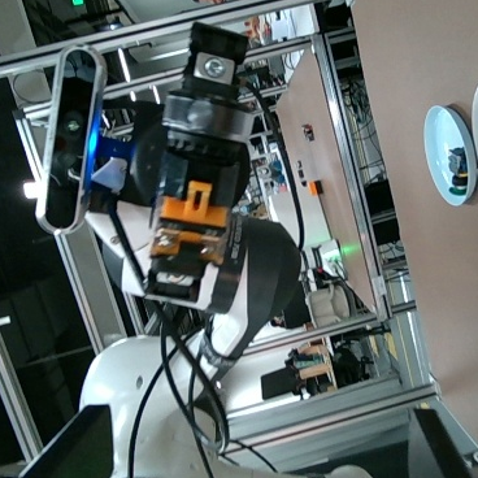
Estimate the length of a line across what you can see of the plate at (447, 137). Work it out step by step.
Actual size ≈ 17.6 cm
Opposite edges: (438, 107), (462, 202)
Apparent size = sqrt((462 - 438)^2 + (202 - 107)^2) = 98 px
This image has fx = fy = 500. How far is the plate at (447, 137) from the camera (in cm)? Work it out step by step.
Depth = focal length * actual size / apparent size = 500 * 17.6 / 98 = 89.8 cm
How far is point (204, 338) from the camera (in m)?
0.460
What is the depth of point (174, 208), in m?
0.271
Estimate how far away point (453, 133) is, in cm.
85.3
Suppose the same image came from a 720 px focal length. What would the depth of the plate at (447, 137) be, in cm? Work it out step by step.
Depth = focal length * actual size / apparent size = 720 * 17.6 / 98 = 129.3 cm
